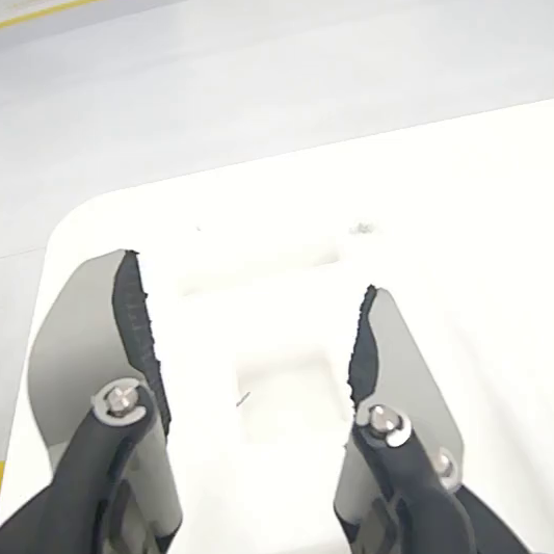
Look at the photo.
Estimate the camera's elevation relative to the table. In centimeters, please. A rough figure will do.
24 centimetres
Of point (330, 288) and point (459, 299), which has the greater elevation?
point (330, 288)
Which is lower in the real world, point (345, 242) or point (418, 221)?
point (418, 221)
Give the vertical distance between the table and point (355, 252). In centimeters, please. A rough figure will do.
4 centimetres
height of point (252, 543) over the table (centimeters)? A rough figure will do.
4 centimetres
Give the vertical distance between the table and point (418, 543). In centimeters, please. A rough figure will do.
16 centimetres
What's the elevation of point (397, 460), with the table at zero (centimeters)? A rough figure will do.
15 centimetres
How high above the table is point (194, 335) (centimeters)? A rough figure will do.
4 centimetres
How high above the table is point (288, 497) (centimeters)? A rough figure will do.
4 centimetres
